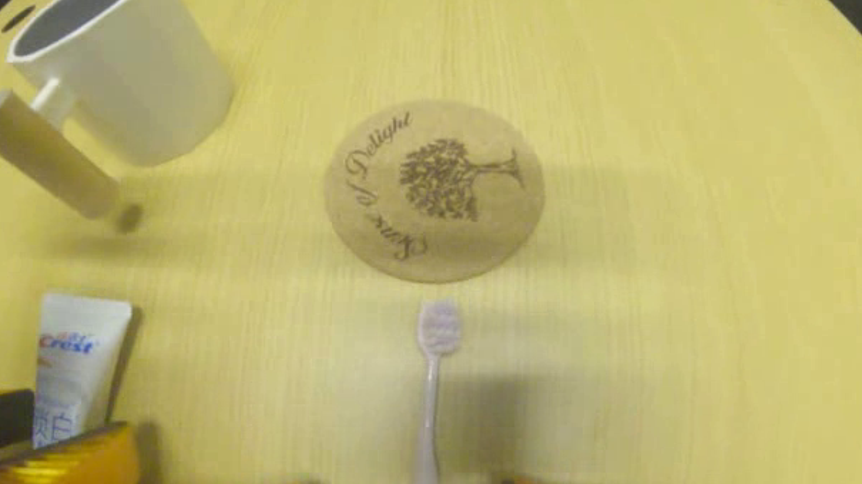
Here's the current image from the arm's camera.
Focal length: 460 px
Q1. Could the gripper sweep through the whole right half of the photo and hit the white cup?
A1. no

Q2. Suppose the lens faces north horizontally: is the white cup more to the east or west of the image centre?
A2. west

